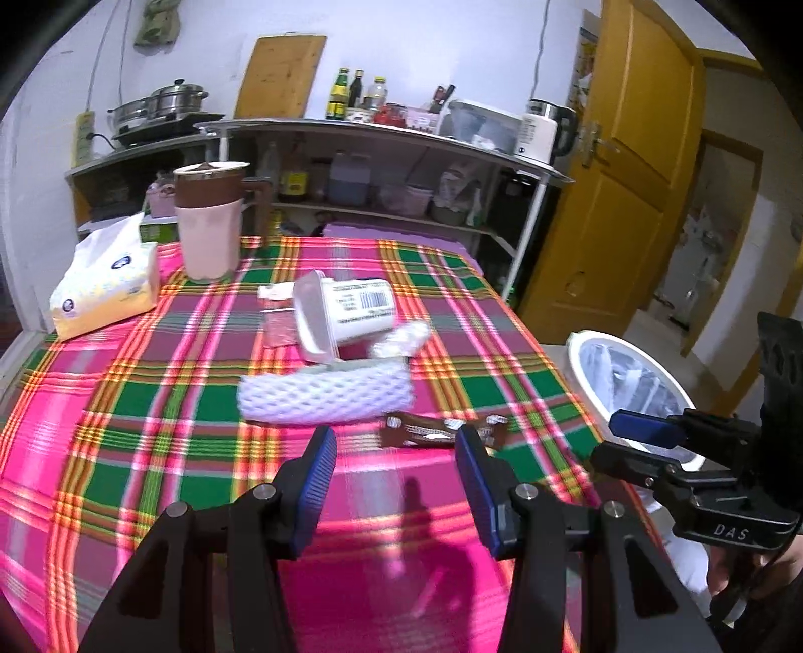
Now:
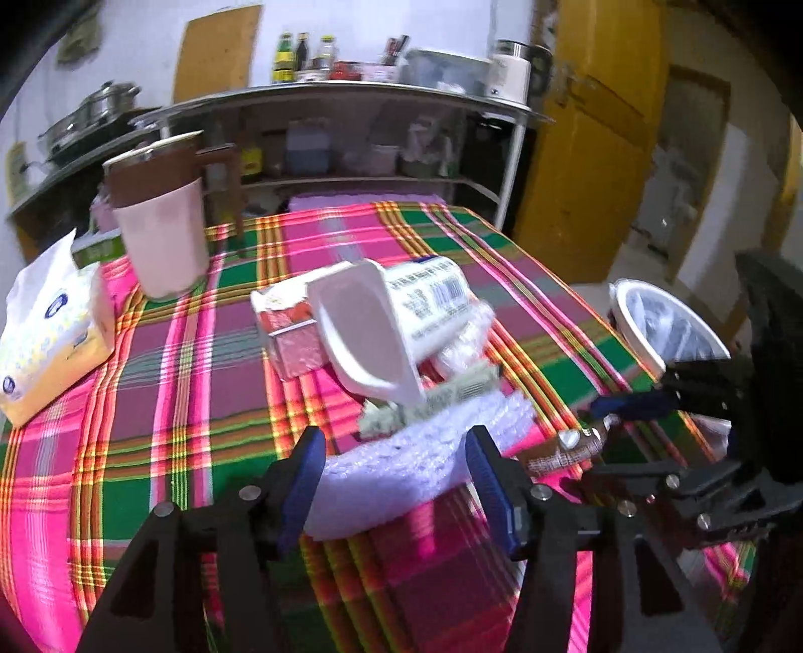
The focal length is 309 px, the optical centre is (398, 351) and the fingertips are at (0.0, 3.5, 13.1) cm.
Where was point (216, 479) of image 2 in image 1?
[203, 393]
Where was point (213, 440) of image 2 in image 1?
[209, 371]
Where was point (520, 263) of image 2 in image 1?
[484, 303]
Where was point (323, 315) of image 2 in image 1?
[297, 304]
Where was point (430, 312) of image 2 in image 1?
[356, 310]
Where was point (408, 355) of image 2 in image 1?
[331, 333]
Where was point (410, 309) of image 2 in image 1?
[341, 305]
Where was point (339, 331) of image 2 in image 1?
[304, 317]
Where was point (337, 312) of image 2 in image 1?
[305, 304]
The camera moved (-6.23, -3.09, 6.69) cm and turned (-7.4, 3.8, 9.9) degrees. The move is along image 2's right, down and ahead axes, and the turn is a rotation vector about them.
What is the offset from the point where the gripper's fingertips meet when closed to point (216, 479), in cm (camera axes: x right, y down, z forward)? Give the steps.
Same point in image 1: (203, 393)
Lens distortion: too large to triangulate
Depth by eye ≈ 12.2 cm
Right of the camera ≈ -8.8 cm
Down from the camera ≈ 6.3 cm
Offset = (right, down, depth) - fingertips = (-8.8, 6.3, 12.2) - (0.0, 3.5, 13.1) = (-8.8, 2.8, -0.9) cm
Between the fingers? no
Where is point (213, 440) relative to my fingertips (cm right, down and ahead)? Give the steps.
Same point in image 1: (209, 371)
Lens distortion: large, but it has little effect on this depth
With the camera's turn undone = (209, 371) rotated by (7.4, -3.8, -9.9) degrees = (184, 366)
Disparity in y = 366 - 440 = -74 px
Pixels from centre = 366 - 351 = 15 px
Depth = (focal length · move down - pixels from centre · move ahead) / disparity = (309 · (-3.09) - 15 · 6.69) / (-74) = (-954.81 - 100.35) / (-74) = -1055.16 / (-74) = 14.3 cm
Right of the camera ≈ -10.2 cm
Down from the camera ≈ 4.9 cm
Offset = (right, down, depth) - fingertips = (-10.2, 4.9, 14.3) - (0.0, 3.5, 13.1) = (-10.2, 1.4, 1.2) cm
Between the fingers? no
